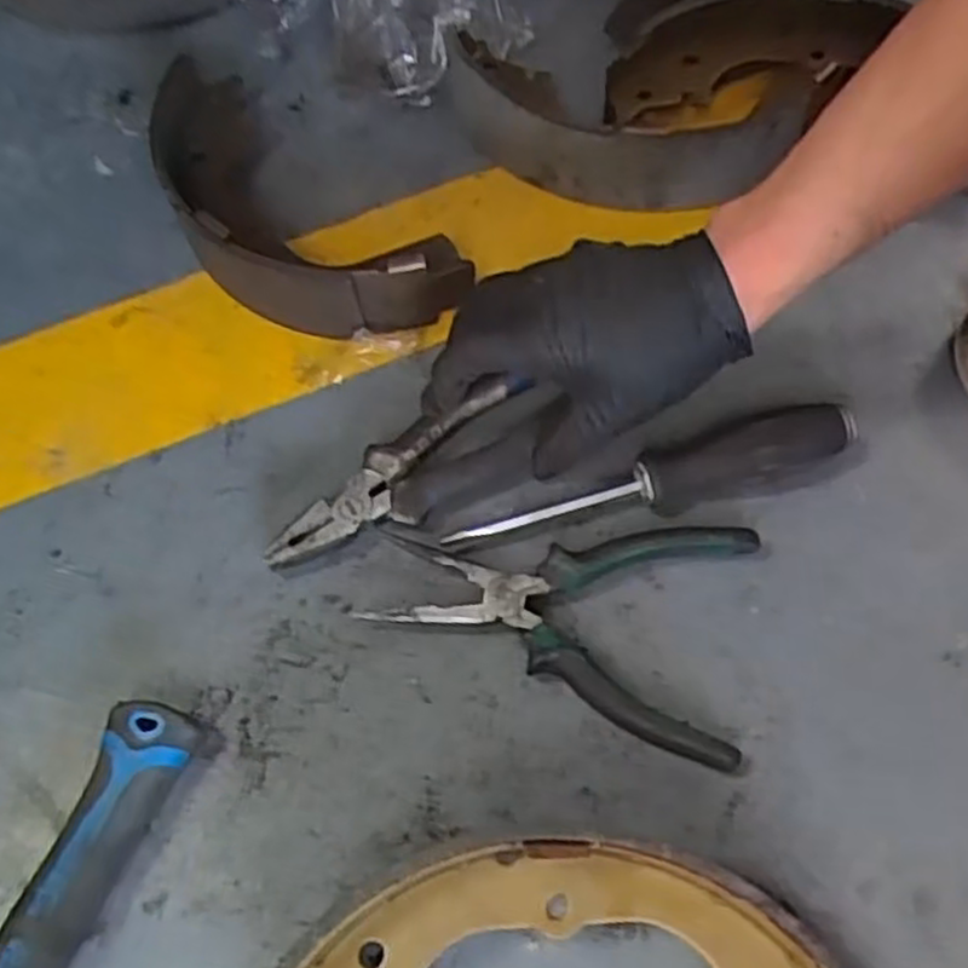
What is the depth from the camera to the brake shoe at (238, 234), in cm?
55.3
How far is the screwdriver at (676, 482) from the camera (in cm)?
47.5
